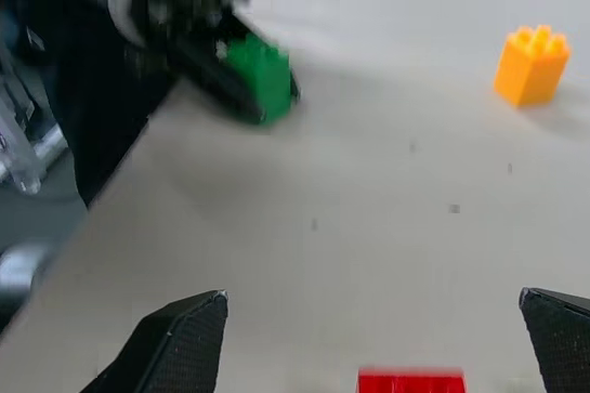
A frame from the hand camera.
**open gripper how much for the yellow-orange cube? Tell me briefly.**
Width-wise, the yellow-orange cube comes in at 4.2 cm.

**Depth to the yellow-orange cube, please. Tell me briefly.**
Seen from the camera, the yellow-orange cube lies at a depth of 27.4 cm.

